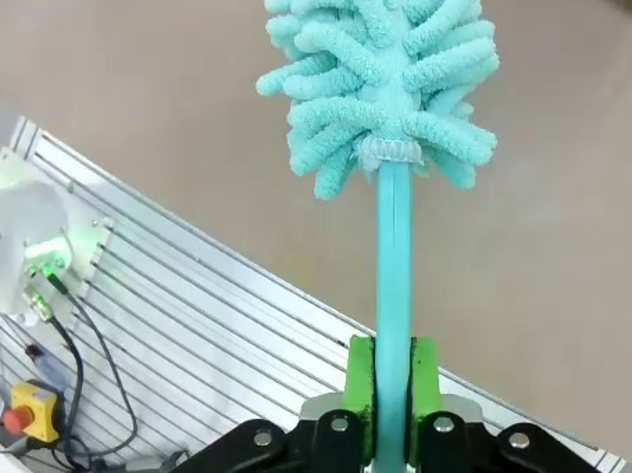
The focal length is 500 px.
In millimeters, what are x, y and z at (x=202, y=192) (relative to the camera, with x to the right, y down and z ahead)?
(-114, -44, 493)

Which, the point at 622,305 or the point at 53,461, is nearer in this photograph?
the point at 622,305

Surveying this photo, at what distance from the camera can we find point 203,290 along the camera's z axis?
651 mm

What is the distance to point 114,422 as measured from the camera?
0.697 metres

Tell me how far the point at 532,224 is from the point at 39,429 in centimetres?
74.2

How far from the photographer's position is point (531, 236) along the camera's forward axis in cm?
44.2

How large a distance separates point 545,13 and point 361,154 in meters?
0.412

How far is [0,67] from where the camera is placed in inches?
20.73

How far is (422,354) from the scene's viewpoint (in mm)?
128

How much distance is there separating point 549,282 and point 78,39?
569 mm

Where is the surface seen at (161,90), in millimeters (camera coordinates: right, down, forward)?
(-162, -149, 491)

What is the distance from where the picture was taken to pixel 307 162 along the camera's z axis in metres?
0.128

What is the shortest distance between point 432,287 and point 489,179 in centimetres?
11.5

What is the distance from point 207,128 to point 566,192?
354 mm

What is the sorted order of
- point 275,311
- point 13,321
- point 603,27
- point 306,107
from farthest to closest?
point 13,321
point 275,311
point 603,27
point 306,107

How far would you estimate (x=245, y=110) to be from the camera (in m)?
0.477

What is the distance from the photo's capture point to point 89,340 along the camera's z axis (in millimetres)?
689

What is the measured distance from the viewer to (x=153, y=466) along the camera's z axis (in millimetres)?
669

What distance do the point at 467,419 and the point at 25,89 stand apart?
0.608 meters

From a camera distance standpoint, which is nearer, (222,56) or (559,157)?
(559,157)

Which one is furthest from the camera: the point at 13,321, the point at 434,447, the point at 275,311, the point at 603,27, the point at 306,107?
the point at 13,321

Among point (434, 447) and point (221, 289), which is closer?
point (434, 447)

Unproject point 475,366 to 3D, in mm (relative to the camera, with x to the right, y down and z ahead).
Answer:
(154, 129, 463)
